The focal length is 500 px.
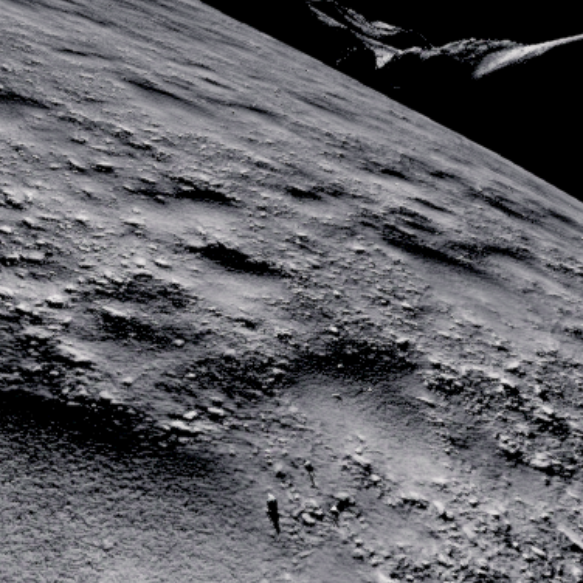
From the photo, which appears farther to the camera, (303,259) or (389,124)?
(389,124)

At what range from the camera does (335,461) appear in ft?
7.53

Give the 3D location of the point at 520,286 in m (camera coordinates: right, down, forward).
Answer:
(2.31, -0.03, 5.43)

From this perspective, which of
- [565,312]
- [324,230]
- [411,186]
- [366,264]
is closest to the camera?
[366,264]

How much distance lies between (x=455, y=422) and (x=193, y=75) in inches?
288

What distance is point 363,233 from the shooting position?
5.03 metres

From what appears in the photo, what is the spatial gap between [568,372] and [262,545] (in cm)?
322

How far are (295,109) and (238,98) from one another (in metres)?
1.28

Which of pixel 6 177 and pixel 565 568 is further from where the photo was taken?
pixel 6 177

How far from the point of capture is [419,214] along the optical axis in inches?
249

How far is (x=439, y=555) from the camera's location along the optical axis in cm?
207

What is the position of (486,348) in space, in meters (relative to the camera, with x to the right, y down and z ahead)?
(1.44, 0.44, 3.91)

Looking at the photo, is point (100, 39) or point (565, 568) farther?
point (100, 39)

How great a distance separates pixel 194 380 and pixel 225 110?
5.58 metres

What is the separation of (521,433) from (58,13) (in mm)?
9552

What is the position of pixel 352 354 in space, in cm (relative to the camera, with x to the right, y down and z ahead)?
(37, 40, 313)

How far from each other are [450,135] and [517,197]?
507cm

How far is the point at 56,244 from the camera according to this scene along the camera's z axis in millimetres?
2903

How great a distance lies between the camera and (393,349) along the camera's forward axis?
337cm

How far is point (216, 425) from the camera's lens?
2186 mm

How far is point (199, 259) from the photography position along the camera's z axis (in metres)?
3.40

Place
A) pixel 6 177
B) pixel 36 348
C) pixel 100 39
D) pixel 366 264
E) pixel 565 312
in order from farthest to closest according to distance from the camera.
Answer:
pixel 100 39 > pixel 565 312 > pixel 366 264 > pixel 6 177 > pixel 36 348

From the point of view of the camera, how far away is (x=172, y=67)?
324 inches
